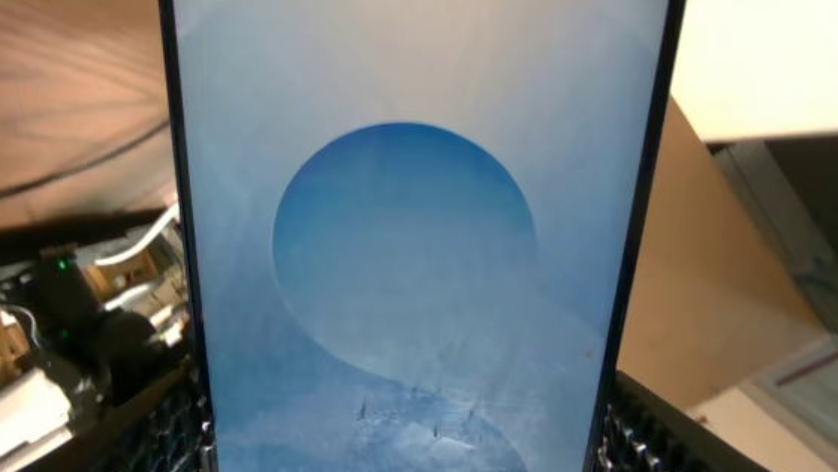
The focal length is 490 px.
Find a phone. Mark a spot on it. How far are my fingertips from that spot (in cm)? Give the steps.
Where the fingertips would meet: at (396, 396), depth ≈ 9.5 cm
Phone: at (419, 95), depth ≈ 7.3 cm
Ahead = object depth - fingertip depth = 7.3 - 9.5 = -2.2 cm
Right of the fingertips ≈ 0.4 cm
Down from the fingertips ≈ -5.3 cm
Total distance = √(ahead² + right² + down²) = √((-2.2)² + 0.4² + (-5.3)²) = 5.8 cm
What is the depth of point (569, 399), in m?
0.087
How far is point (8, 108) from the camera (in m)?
0.266
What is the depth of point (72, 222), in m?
0.486
